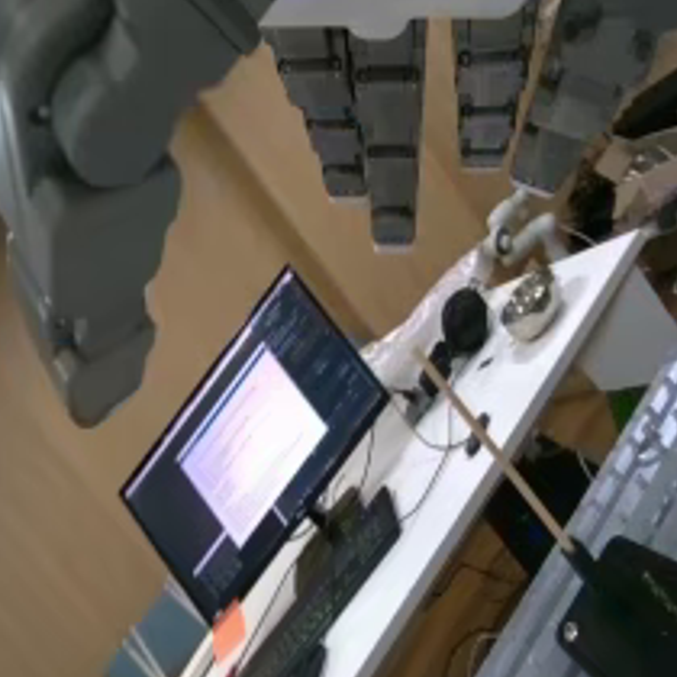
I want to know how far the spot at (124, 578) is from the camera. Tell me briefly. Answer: That's 2.50 m.
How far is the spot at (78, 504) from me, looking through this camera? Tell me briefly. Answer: 2.50 m, roughly.
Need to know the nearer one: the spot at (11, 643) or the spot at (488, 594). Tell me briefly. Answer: The spot at (488, 594) sits closer.
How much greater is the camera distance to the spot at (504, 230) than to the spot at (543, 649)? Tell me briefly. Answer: Just about 2.20 m.
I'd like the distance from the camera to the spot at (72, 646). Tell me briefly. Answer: Maybe 2.43 m.
